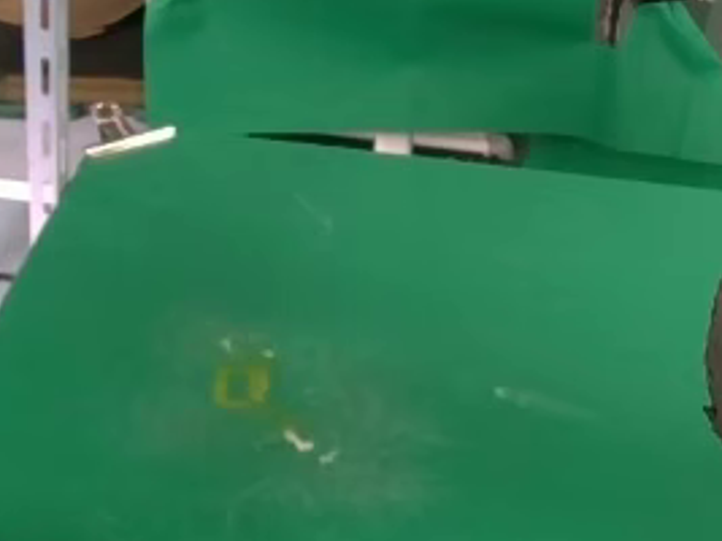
Depth estimate for point 598,123, please. 148.9 cm
I want the one farther from the camera, point 160,190 or point 644,518. point 160,190
whats closer to the camera point 371,258 or point 47,347 point 47,347
